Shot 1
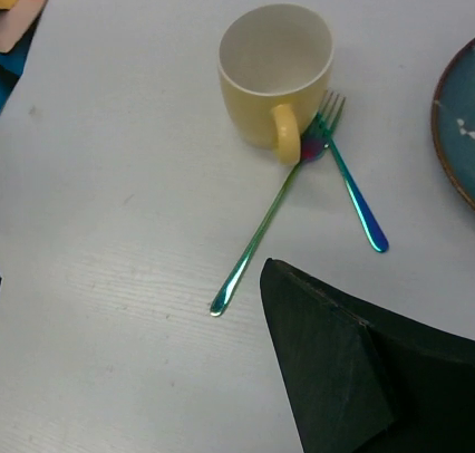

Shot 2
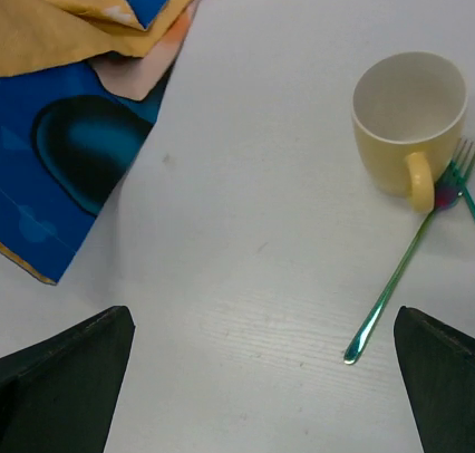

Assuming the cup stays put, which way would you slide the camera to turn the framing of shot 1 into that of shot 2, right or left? Left.
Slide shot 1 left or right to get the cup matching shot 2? Right.
